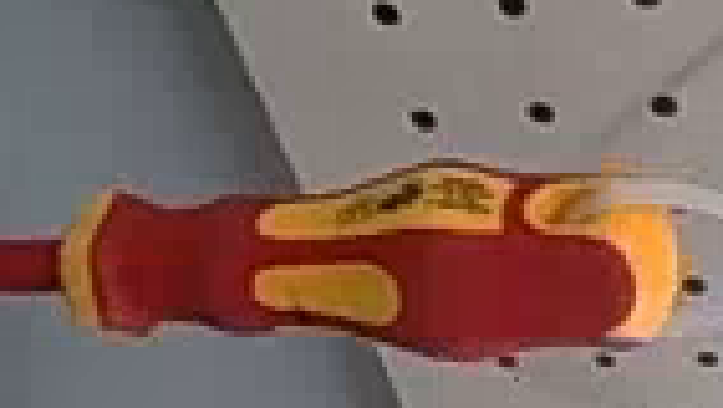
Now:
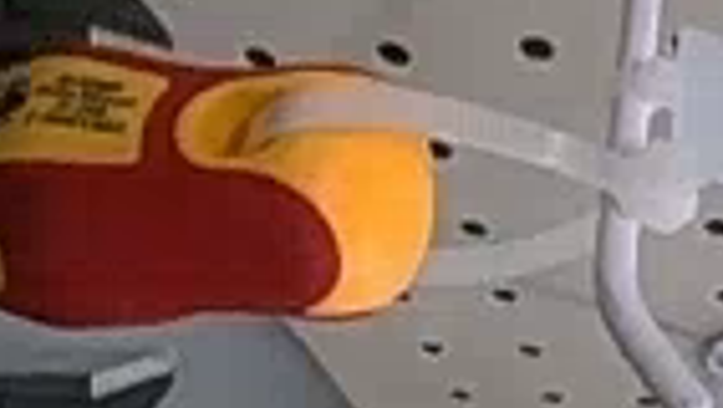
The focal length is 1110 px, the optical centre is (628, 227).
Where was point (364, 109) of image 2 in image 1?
[651, 195]
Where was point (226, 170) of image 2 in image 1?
[560, 235]
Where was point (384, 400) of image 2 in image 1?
out of view
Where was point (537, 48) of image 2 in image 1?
hidden
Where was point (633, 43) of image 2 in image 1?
out of view
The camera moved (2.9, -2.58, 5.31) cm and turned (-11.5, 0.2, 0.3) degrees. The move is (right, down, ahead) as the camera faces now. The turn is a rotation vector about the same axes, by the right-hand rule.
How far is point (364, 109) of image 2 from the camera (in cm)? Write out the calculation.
In image 1: (651, 195)
Lens distortion: small
With the camera's turn undone = (651, 195) rotated by (11.5, -0.2, -0.3) degrees = (647, -32)
Disparity in x = 647 - 364 = 283 px
Pixels from centre = 647 - 628 = 19 px
Depth = (focal length * move right - pixels from centre * move ahead) / disparity = (1110 * 2.9 - 19 * 5.31) / 283 = (3219 - 100.89) / 283 = 3118.11 / 283 = 11.0 cm
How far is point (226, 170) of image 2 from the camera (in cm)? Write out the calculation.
In image 1: (560, 235)
Lens distortion: small
With the camera's turn undone = (560, 235) rotated by (11.5, -0.2, -0.3) degrees = (554, 10)
Disparity in x = 554 - 226 = 328 px
Pixels from centre = 554 - 628 = -74 px
Depth = (focal length * move right - pixels from centre * move ahead) / disparity = (1110 * 2.9 - (-74) * 5.31) / 328 = (3219 - (-392.94)) / 328 = 3611.94 / 328 = 11.0 cm
